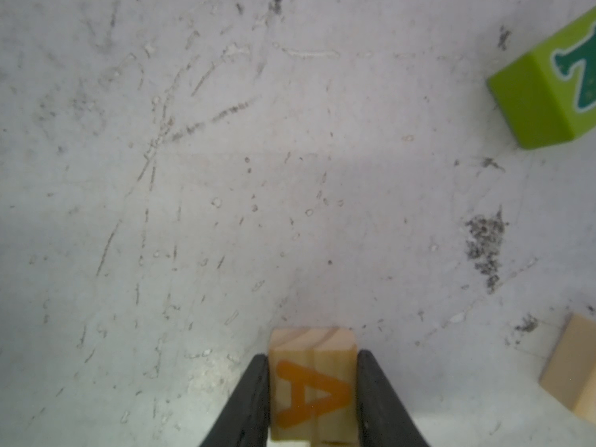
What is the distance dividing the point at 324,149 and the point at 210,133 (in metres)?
0.04

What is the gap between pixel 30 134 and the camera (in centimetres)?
10.4

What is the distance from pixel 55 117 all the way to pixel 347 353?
133mm

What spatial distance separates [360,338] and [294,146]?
73 mm

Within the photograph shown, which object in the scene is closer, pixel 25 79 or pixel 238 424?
pixel 238 424

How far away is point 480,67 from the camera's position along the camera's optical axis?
0.09 metres

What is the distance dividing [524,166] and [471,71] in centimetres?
3.9

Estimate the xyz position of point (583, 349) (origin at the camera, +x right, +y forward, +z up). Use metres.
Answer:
(0.101, 0.091, -0.042)

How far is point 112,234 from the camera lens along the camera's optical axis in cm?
10.5

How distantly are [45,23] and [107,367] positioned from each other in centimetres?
12.3

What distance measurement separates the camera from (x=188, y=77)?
10.0cm

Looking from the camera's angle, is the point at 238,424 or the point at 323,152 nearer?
the point at 238,424

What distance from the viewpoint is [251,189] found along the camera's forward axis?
0.332 ft

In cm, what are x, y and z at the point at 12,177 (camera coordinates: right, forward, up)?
(-10.8, 10.5, 1.6)

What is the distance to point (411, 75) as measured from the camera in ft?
0.31

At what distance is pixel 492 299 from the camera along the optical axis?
0.10m

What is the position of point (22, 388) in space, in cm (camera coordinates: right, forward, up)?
(-10.7, 11.1, -6.0)

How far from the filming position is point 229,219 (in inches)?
4.03

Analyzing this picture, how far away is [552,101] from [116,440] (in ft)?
0.62

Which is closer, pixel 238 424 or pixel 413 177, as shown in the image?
pixel 238 424

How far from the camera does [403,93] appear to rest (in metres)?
0.10
